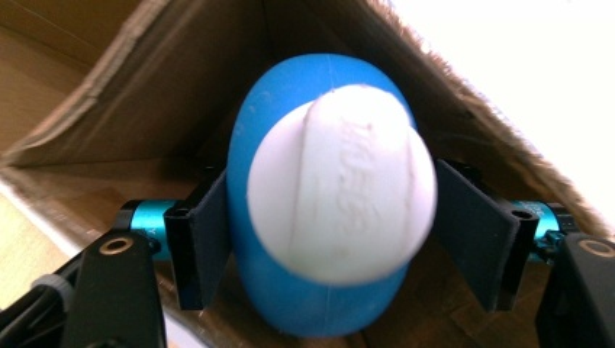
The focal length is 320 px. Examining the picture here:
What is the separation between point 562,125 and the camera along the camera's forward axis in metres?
0.250

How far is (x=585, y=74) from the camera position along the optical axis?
9.79 inches

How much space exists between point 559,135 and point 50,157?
318mm

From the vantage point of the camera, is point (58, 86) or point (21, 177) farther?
point (58, 86)

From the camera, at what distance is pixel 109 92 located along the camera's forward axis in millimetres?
80

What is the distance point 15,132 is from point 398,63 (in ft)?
0.376

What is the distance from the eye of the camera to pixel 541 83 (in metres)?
0.248

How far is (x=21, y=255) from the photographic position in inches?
9.51

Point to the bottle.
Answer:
[290,305]

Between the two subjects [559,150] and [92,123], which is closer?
[92,123]

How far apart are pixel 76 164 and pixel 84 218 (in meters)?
0.032

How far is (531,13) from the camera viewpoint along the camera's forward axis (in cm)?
24.5

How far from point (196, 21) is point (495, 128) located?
0.294 ft

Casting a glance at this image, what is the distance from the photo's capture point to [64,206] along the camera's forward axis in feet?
0.252

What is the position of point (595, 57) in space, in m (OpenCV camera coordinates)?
(0.228, -0.093, 0.248)

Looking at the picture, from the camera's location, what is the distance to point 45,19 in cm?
16.5

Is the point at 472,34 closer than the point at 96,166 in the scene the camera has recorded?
No

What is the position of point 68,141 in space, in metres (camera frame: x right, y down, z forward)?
(-0.062, -0.009, 0.081)
